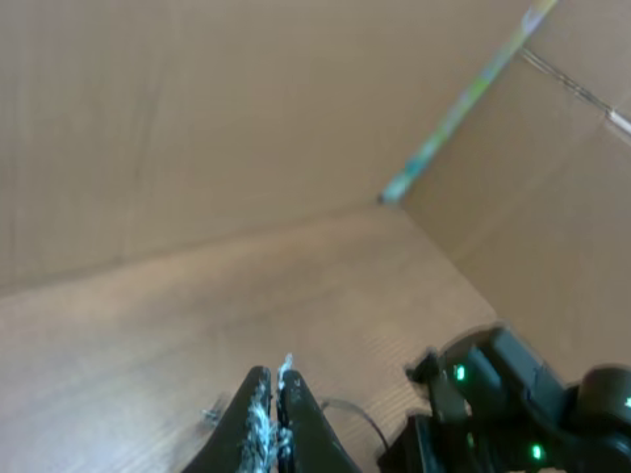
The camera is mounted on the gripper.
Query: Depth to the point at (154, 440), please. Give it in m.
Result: 0.51
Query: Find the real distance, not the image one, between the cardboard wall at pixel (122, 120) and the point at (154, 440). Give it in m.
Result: 0.39
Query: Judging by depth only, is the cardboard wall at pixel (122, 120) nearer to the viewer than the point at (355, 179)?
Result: Yes
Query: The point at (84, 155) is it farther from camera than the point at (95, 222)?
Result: No
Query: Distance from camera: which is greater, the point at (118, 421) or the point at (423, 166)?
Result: point at (423, 166)
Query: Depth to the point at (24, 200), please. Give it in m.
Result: 0.46
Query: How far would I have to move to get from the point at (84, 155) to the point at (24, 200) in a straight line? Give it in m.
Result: 0.09
